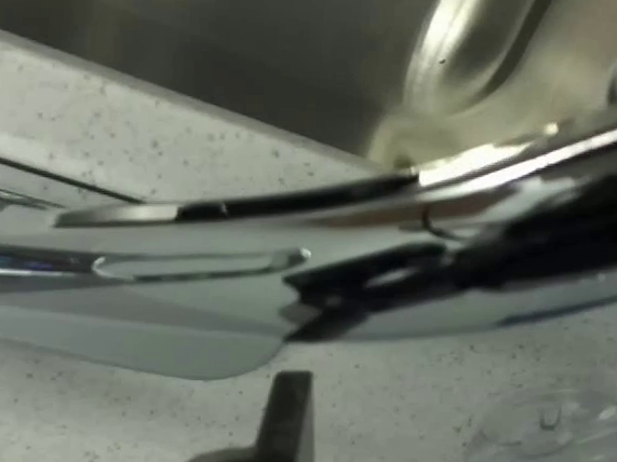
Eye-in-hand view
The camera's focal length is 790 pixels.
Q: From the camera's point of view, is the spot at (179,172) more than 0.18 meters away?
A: yes
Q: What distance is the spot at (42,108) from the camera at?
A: 0.242 meters
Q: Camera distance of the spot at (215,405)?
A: 0.305 meters
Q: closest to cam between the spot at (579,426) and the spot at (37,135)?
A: the spot at (37,135)
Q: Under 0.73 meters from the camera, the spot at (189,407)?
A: yes
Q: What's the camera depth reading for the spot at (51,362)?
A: 0.291 meters
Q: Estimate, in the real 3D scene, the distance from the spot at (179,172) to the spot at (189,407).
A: 0.101 meters
